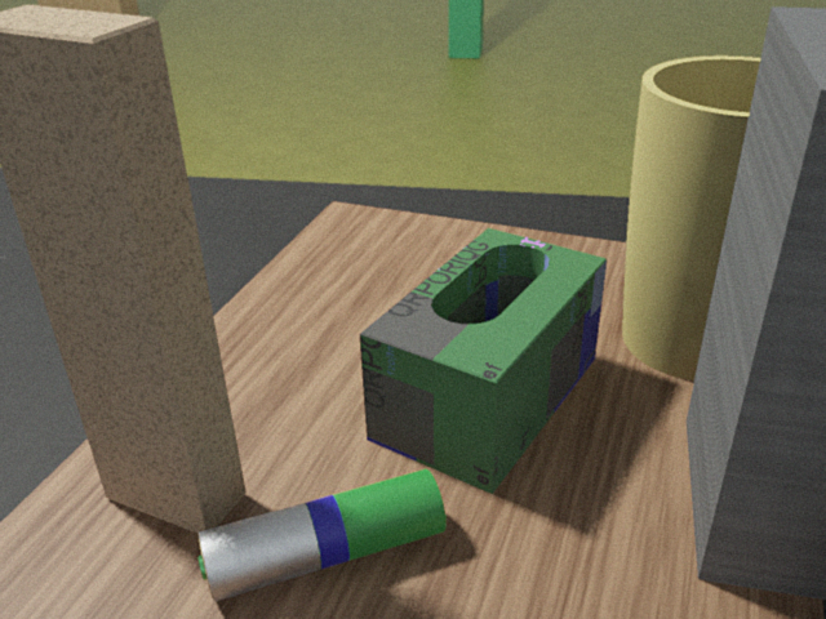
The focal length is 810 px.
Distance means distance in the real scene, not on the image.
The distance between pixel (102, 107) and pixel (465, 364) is 4.6 inches.
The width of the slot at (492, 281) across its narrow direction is 0.9 inches.
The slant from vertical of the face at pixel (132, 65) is 0°.
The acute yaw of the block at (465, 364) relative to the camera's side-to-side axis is 57°.
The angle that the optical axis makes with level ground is 33°.
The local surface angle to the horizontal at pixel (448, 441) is 90°.
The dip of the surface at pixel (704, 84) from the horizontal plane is 89°.
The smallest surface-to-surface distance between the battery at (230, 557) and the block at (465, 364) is 0.5 inches.
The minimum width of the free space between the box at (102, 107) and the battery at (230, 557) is 0.4 inches.
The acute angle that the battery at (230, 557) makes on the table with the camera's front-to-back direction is 71°.
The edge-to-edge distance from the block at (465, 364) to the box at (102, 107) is 1.7 inches.
